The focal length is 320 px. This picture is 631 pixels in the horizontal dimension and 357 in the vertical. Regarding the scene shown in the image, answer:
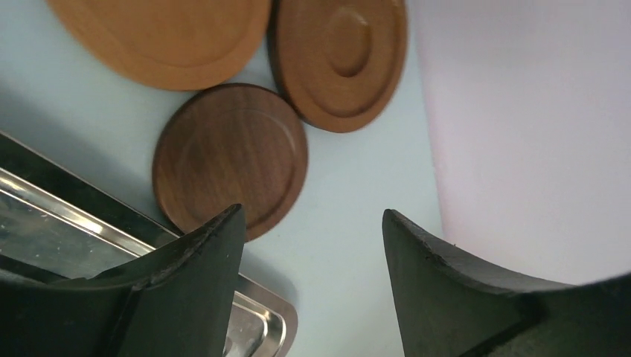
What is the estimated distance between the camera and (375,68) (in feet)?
0.708

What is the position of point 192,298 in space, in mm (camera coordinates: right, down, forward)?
(-35, 34, 90)

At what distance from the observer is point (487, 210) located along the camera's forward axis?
30.7 centimetres

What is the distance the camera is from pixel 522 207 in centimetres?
27.6

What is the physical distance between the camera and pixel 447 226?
1.209 feet

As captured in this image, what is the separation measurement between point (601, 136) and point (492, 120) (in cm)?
6.6

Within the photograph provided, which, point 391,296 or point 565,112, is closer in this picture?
point 565,112

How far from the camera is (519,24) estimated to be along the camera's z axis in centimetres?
19.1

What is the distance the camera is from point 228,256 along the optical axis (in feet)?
0.414

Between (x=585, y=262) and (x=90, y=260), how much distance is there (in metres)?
0.351

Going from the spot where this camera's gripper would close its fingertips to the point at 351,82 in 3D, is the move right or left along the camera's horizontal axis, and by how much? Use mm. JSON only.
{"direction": "right", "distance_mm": 24}

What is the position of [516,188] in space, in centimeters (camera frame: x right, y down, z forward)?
(16.8, 0.8, 26.8)

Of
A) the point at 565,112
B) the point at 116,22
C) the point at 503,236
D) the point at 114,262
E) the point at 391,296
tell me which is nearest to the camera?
the point at 116,22

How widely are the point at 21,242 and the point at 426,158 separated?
292 mm

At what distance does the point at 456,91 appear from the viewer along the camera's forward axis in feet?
0.817

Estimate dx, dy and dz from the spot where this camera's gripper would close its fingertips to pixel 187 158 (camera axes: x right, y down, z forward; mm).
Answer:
(-61, -28, 5)

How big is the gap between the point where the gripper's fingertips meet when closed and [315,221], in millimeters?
83

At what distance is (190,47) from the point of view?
14.4cm

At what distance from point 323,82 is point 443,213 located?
0.237 metres

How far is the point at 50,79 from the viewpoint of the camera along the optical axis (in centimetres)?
11.8

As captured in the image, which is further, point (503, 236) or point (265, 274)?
point (503, 236)

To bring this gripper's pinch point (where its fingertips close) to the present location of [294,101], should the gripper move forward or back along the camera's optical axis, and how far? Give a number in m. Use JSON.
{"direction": "forward", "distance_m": 0.032}

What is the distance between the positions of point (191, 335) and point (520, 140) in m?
0.250

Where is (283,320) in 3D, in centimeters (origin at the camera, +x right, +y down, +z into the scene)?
(-2.5, 10.1, 22.8)

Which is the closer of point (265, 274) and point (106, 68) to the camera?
point (106, 68)

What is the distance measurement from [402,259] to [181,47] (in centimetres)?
12.9

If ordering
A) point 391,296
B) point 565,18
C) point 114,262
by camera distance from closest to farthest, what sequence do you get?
point 114,262
point 565,18
point 391,296
